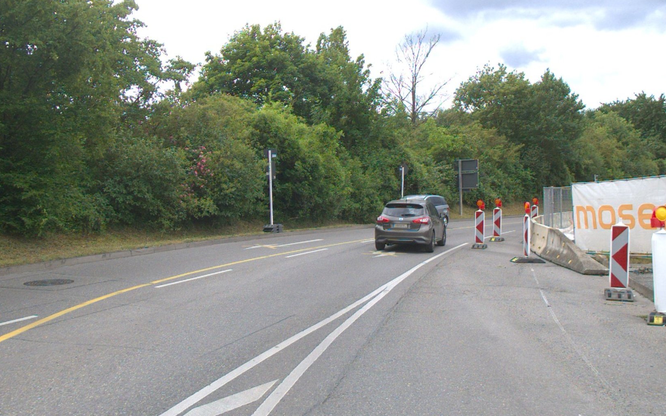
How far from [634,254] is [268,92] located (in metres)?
30.4

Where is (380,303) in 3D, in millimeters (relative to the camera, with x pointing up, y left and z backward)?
(-1395, -727, -10165)

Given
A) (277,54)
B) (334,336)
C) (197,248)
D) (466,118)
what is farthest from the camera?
(466,118)

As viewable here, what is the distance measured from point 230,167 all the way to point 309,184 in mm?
5543

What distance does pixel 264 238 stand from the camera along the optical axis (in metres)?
23.7

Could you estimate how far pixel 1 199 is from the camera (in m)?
17.0

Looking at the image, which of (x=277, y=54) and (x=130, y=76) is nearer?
(x=130, y=76)

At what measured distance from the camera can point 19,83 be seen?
17.0m

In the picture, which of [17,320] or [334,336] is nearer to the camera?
[334,336]

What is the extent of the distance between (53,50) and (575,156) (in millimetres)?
46947

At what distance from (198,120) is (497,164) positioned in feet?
110

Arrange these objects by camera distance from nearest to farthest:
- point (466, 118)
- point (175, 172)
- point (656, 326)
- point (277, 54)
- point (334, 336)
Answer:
point (334, 336), point (656, 326), point (175, 172), point (277, 54), point (466, 118)

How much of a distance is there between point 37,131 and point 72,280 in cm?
594

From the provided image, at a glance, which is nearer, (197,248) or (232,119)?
(197,248)

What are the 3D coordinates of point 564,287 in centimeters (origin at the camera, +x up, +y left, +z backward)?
(-139, -425, -1222)

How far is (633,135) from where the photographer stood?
7738 centimetres

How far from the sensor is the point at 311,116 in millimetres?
41263

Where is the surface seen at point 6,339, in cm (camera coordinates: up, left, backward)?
(-135, 352, -710)

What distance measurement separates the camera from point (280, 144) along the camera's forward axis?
27148mm

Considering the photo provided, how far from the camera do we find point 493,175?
50607 mm

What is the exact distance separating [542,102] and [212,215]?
38093 millimetres

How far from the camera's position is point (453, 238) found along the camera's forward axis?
2615 centimetres

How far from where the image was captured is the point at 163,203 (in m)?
21.2
